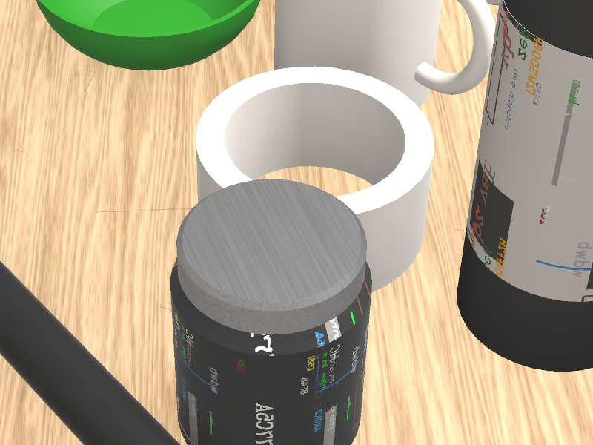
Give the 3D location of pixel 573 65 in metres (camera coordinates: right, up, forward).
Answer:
(0.090, 0.051, 0.442)

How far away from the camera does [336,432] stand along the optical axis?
1.585ft

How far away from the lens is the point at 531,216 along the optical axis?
49.1 cm

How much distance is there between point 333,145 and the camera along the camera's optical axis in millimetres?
617

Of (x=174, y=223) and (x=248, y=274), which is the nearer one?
(x=248, y=274)

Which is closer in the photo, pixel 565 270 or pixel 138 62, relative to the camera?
pixel 565 270

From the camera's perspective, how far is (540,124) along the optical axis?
1.523ft

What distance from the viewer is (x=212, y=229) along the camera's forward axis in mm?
455

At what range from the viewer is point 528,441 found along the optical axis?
51.2 centimetres

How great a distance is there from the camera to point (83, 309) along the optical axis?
1.827 feet

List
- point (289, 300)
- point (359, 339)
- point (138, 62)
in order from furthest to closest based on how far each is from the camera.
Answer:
1. point (138, 62)
2. point (359, 339)
3. point (289, 300)

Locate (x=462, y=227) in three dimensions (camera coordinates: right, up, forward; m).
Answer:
(0.073, -0.002, 0.599)

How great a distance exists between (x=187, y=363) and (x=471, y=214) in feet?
0.438

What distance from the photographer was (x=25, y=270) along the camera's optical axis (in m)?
0.573

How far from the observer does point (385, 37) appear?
0.616 m

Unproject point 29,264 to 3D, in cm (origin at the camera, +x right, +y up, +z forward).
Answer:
(-11.3, -1.8, 57.6)

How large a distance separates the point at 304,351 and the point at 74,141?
236 millimetres

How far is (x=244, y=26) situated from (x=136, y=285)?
16.0cm

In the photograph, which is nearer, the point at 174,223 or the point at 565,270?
the point at 565,270

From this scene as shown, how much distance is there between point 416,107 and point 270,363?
0.180m

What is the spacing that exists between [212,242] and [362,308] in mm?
55

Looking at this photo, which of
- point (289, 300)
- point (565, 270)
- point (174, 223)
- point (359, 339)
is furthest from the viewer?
point (174, 223)

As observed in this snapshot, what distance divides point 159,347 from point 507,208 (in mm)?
150
